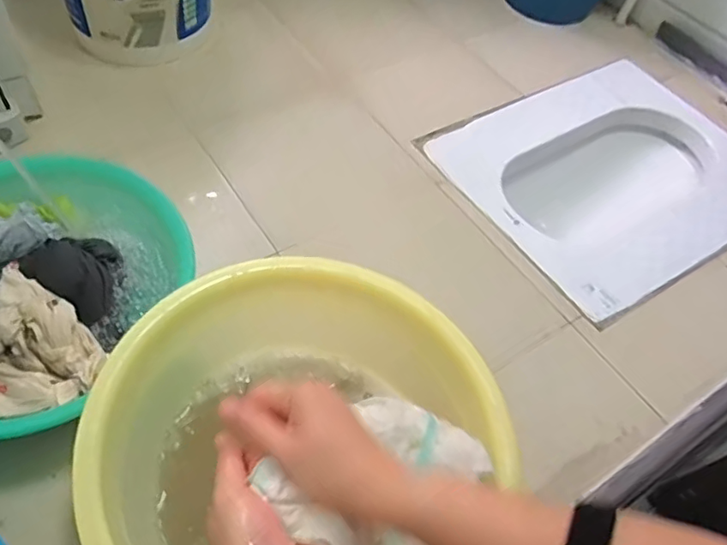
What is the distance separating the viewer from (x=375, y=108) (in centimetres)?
106.1

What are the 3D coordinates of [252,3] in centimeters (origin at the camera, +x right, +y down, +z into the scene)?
(-23.0, -55.2, 117.5)

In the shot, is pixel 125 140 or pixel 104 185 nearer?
pixel 104 185

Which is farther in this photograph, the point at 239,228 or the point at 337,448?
the point at 239,228

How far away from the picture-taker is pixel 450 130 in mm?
1089

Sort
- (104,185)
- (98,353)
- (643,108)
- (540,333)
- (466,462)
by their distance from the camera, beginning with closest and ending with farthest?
(466,462), (98,353), (104,185), (540,333), (643,108)

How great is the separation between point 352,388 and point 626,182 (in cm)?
73.2

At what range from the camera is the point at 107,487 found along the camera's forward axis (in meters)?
0.481

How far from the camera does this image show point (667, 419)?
31.03 inches

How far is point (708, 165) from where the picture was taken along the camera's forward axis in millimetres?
1128

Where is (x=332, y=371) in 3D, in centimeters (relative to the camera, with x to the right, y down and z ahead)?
(-4.0, 11.8, 70.2)

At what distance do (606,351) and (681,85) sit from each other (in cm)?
77.0

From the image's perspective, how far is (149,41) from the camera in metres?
1.009

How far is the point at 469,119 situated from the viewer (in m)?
1.087

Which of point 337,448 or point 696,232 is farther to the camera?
point 696,232

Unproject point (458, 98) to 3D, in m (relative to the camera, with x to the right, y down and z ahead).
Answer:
(0.176, -0.333, 1.128)

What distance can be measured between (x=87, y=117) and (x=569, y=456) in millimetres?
870

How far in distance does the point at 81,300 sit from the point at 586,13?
1.187 metres

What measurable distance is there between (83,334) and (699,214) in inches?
39.57

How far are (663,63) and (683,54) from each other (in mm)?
43

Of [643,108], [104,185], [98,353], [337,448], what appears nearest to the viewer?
[337,448]

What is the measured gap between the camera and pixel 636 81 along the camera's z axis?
3.980 ft

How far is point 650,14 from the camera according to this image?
1313 millimetres
